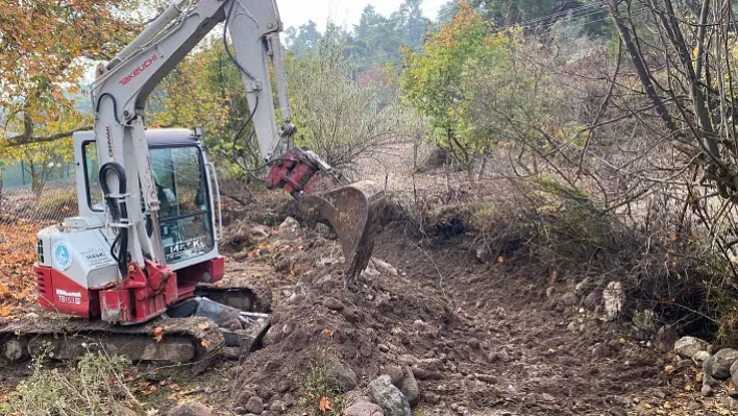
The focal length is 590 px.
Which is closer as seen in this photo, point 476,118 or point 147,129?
point 147,129

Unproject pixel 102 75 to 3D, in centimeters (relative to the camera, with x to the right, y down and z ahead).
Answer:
(-267, -133, 589)

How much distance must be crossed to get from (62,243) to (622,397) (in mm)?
5515

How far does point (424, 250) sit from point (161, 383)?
5.69 m

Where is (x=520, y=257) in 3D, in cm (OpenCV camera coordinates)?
(233, 75, 903)

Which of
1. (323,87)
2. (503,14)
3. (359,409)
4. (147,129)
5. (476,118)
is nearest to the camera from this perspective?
(359,409)

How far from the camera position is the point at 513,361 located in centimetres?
611

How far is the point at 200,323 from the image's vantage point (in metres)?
5.87

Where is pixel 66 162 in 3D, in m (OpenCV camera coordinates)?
(-8.56, -1.30, 16.59)

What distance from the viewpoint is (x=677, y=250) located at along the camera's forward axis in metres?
6.10

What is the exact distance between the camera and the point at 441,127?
12.2m

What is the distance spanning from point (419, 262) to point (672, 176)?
17.6ft

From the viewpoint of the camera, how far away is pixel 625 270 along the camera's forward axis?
6699 mm

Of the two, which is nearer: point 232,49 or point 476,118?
point 232,49

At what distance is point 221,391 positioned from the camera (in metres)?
5.26

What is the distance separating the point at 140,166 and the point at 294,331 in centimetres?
229

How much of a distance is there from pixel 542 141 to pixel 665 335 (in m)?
3.42

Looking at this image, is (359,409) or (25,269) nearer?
(359,409)

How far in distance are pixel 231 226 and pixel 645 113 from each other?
9.47 m

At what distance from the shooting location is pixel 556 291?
7895 millimetres

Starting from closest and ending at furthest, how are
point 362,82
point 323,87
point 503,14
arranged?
point 323,87
point 362,82
point 503,14

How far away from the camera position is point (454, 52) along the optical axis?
39.8 feet

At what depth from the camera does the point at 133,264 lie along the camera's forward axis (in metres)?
5.89
